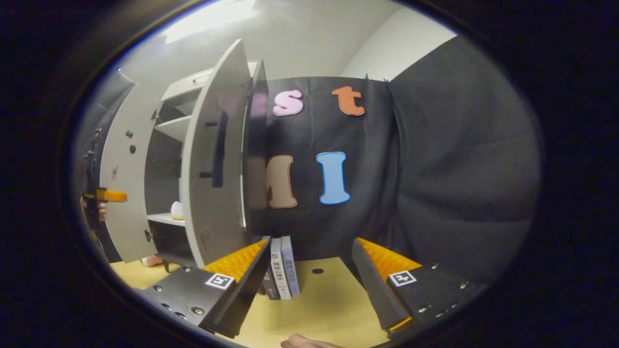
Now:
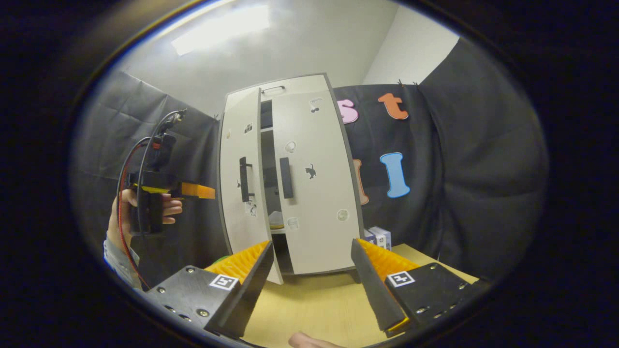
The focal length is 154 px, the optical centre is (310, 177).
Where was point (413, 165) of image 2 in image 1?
[359, 169]
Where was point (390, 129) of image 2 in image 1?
[337, 125]
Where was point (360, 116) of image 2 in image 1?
[304, 109]
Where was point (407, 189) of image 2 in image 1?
[346, 196]
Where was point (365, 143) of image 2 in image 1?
[303, 138]
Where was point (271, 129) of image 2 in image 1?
[189, 118]
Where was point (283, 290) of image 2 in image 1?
hidden
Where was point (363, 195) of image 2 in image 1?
[288, 197]
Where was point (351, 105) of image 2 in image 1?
[298, 96]
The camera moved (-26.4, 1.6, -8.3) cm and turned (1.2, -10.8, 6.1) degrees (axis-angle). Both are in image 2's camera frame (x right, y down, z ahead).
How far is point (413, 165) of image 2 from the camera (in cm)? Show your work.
Match in image 1: (359, 169)
Lens distortion: too large to triangulate
Depth by eye ~ 84.7 cm
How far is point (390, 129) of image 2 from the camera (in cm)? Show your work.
Match in image 1: (337, 125)
Lens distortion: too large to triangulate
Depth by eye ~ 90.5 cm
